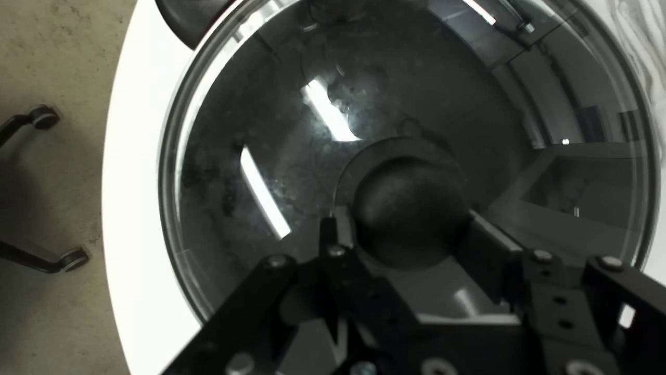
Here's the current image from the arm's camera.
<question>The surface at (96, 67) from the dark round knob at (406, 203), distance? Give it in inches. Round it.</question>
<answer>about 47 inches</answer>
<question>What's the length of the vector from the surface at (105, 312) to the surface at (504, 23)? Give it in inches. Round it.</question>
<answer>about 50 inches</answer>
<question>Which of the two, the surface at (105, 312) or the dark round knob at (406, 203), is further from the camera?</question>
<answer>the surface at (105, 312)</answer>
